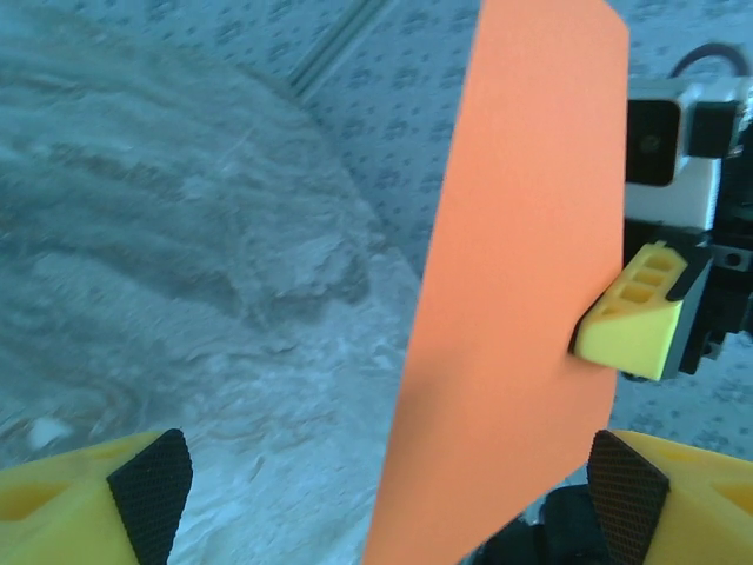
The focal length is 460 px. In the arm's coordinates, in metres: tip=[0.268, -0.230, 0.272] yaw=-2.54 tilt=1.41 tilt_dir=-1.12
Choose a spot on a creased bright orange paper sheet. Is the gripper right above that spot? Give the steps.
Creased bright orange paper sheet: at (500, 414)
Where the gripper would land: below the picture
Offset right in the picture ≈ 0.057 m
Offset up in the picture ≈ 0.042 m
Picture right, in the arm's axes = (cos(yaw), sin(yaw)) = (cos(-2.54), sin(-2.54)) = (-0.824, -0.566)
Picture up, in the arm's axes = (-sin(yaw), cos(yaw)) = (0.566, -0.824)
Move = offset right × picture right + offset up × picture up = 0.057 × (-0.824, -0.566) + 0.042 × (0.566, -0.824) = (-0.023, -0.067) m
New position = tip + move = (0.268, -0.230) + (-0.023, -0.067) = (0.245, -0.297) m
Distance to move = √((-0.023)² + (-0.067)²) = 0.071 m
Lined up (within 0.02 m)? 0.071 ≥ 0.02, so no
